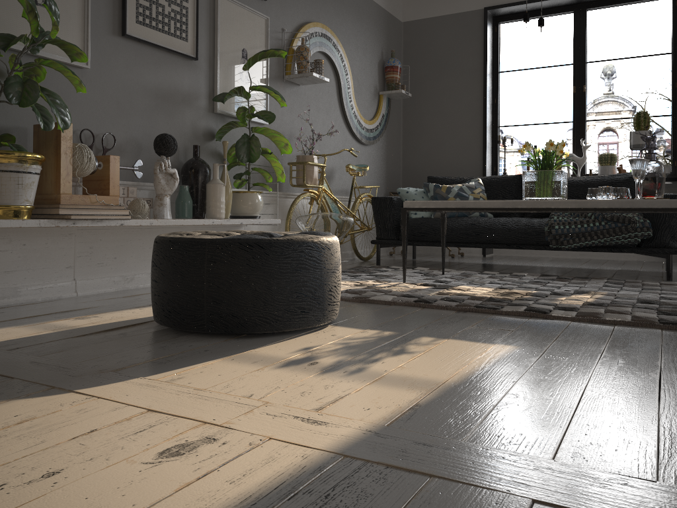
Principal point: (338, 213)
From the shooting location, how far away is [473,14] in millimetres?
6248

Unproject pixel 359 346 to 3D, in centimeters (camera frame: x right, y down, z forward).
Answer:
(7, 42, 186)

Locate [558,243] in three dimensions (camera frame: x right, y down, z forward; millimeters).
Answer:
(1561, 206, 4153)

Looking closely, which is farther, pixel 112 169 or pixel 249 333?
pixel 112 169

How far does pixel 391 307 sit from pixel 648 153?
5.93 ft

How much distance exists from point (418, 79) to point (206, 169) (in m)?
3.66

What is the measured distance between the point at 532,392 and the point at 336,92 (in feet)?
14.0

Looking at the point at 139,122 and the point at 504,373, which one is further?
the point at 139,122

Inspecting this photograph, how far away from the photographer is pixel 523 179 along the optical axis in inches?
133

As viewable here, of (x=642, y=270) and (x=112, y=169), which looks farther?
(x=642, y=270)

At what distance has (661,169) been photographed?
10.7 ft

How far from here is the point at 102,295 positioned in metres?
2.98

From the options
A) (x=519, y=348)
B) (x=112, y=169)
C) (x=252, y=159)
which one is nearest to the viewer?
(x=519, y=348)

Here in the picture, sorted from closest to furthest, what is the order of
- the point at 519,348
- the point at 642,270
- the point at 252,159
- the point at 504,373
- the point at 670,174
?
the point at 504,373 < the point at 519,348 < the point at 252,159 < the point at 642,270 < the point at 670,174

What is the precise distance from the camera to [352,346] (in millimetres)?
1851

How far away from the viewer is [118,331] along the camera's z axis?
6.89ft

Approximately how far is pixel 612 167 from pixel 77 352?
17.2ft

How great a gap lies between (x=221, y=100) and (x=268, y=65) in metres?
0.81

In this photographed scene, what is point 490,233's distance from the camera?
174 inches

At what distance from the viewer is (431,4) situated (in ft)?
21.3

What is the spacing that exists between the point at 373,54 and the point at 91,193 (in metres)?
3.81

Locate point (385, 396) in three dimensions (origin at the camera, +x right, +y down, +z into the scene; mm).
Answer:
(107, 420, 1347)

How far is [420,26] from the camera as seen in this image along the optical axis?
654cm
